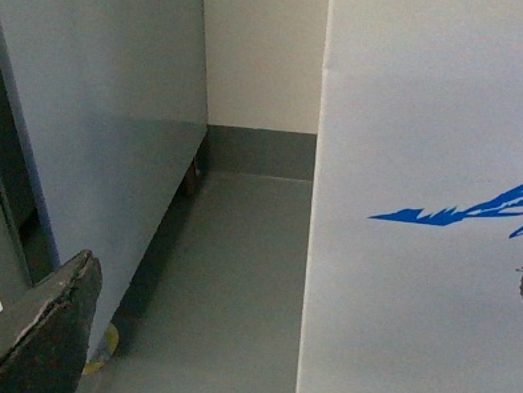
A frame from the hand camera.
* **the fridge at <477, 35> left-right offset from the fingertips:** right by 3.2 inches
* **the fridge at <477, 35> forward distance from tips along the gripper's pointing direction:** 5.6 inches
